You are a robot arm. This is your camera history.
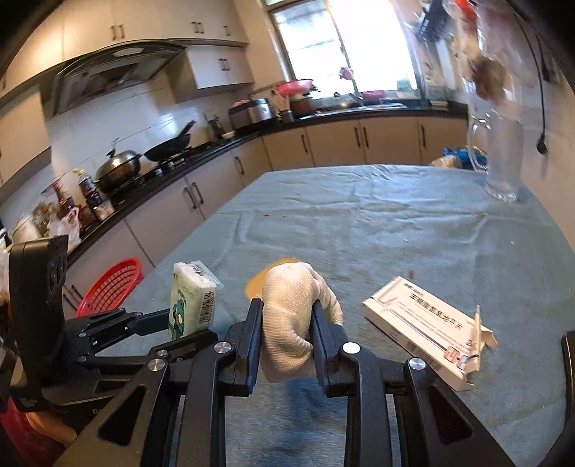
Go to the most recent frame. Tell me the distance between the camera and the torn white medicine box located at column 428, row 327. Estimated at 5 inches.
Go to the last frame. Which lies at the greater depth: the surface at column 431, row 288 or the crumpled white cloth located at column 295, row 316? I think the surface at column 431, row 288.
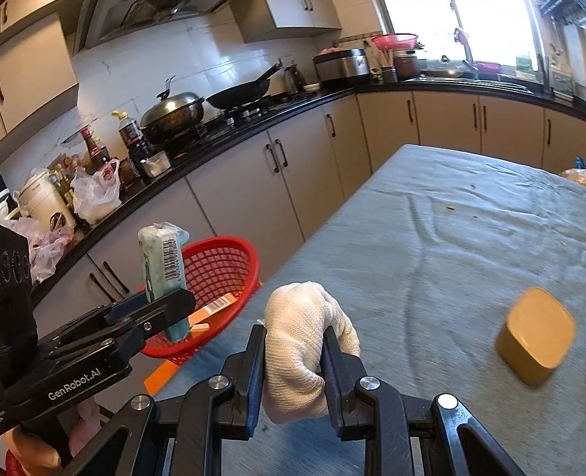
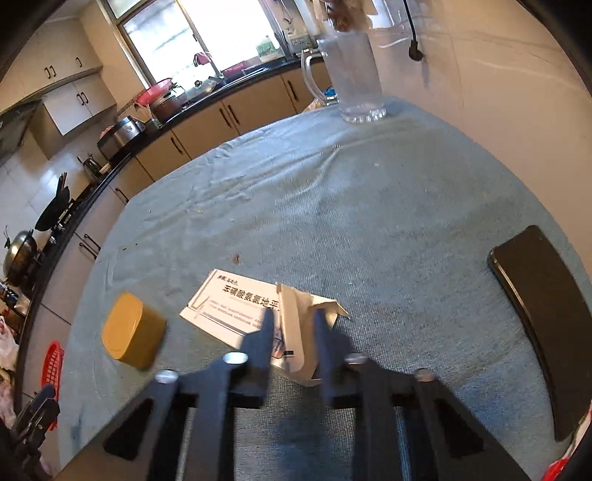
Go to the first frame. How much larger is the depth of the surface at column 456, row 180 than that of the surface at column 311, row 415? 8 inches, approximately.
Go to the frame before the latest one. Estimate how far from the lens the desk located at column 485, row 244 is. The depth is 9 inches.
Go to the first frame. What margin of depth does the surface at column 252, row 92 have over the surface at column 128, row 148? by 26 inches
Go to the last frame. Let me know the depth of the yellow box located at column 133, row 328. 6 inches from the camera.
